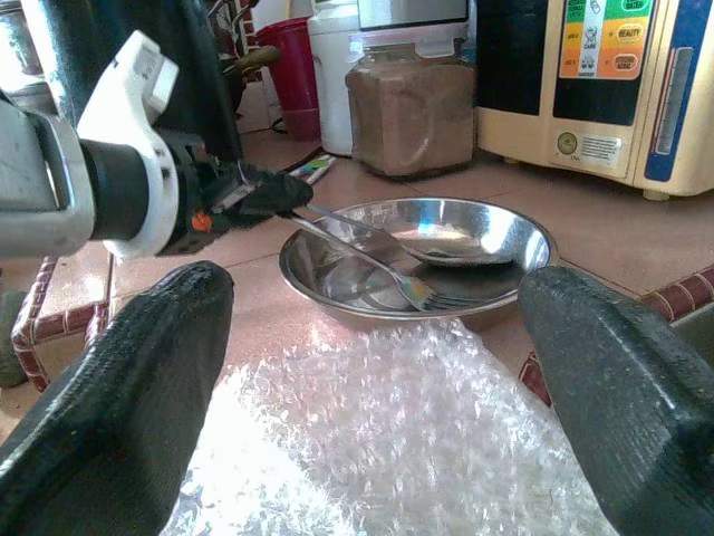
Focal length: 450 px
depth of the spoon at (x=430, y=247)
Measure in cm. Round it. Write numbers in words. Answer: Thirty-one centimetres.
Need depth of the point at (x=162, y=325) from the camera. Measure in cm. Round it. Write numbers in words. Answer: Seven centimetres.
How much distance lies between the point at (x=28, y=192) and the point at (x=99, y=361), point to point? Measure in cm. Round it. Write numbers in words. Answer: Fourteen centimetres.
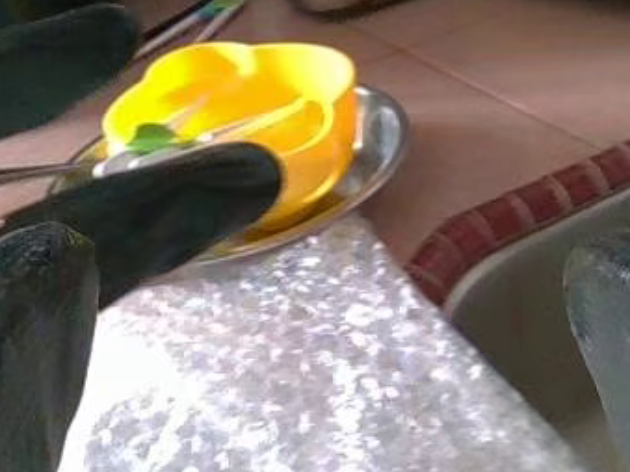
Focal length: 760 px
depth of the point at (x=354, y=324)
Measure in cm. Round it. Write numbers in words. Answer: Twenty-two centimetres.
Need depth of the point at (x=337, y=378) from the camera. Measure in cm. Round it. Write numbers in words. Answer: Twenty-one centimetres.
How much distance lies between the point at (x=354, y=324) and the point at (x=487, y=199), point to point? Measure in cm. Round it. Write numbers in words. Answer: Twelve centimetres.
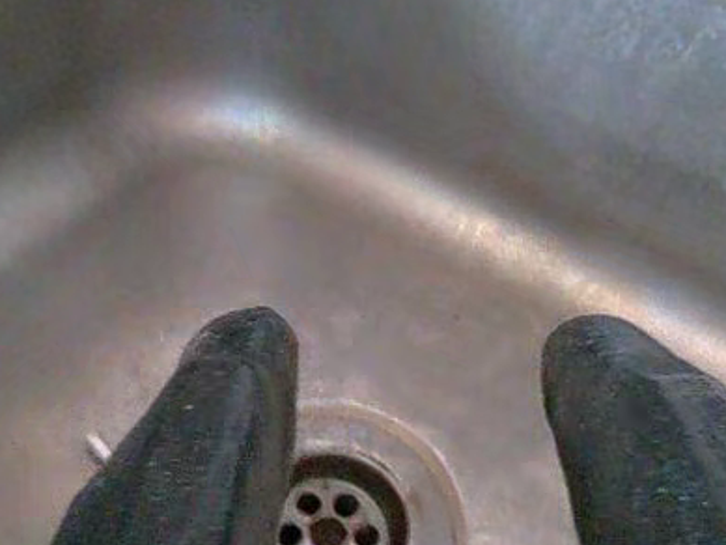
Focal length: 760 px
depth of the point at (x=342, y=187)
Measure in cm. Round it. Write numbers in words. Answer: Thirty-two centimetres.
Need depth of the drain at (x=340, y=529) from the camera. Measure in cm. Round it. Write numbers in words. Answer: Twenty-five centimetres.
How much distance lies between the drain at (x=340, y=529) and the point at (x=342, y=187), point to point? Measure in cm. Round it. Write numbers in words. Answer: Fourteen centimetres.
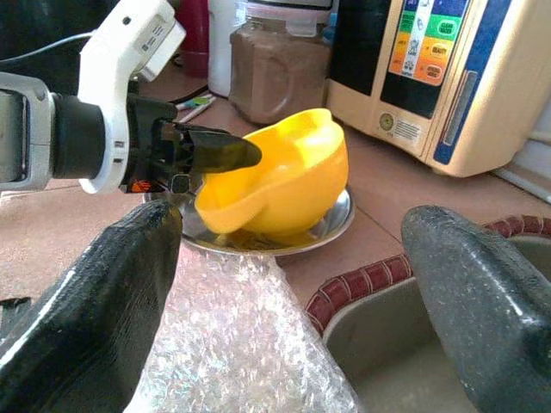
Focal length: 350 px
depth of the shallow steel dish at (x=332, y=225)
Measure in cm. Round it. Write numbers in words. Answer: Twenty-six centimetres.
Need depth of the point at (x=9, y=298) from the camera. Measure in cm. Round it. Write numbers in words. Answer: Twenty centimetres.
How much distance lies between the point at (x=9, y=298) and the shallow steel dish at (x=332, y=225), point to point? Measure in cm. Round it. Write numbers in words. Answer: Twenty-one centimetres.
